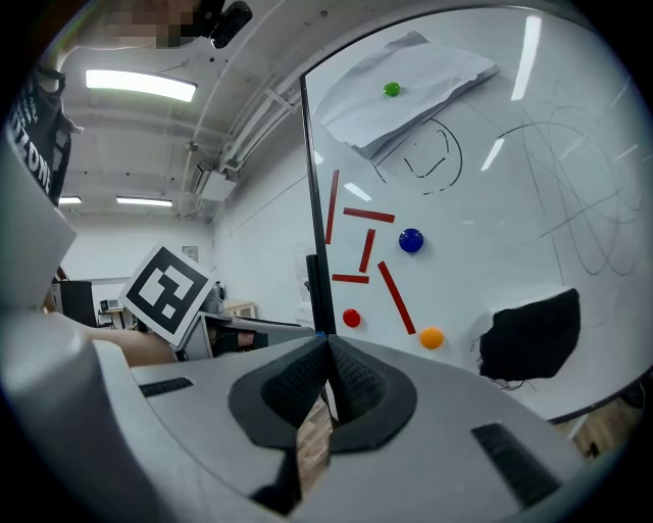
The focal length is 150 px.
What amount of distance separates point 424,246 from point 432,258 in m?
0.017

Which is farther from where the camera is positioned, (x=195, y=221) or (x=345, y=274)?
(x=195, y=221)

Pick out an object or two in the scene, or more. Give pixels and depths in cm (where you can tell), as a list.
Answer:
- blue magnet (410, 240): 17.2 cm
- red magnet (351, 319): 22.6 cm
- black eraser (536, 332)
- orange magnet (432, 336): 15.7 cm
- whiteboard (491, 236)

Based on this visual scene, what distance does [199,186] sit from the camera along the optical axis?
2178 mm

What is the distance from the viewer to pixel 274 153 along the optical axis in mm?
1905

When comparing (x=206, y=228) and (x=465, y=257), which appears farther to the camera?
(x=206, y=228)

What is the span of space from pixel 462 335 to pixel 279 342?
8.37 inches

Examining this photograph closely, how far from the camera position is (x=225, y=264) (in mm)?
3116

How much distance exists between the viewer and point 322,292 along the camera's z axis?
263mm

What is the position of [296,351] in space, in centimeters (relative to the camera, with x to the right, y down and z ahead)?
(-1.8, 5.2, 7.9)

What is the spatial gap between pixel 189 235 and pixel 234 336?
16.590 ft

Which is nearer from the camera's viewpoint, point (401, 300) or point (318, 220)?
point (401, 300)

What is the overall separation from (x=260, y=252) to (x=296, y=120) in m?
1.937

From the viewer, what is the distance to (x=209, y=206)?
10.849 ft

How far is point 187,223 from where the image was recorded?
334.4 centimetres

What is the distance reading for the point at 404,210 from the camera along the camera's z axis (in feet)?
0.601

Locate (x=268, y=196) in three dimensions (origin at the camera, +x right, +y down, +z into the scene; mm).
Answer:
(-829, -896, 1979)

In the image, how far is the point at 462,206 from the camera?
0.461 feet
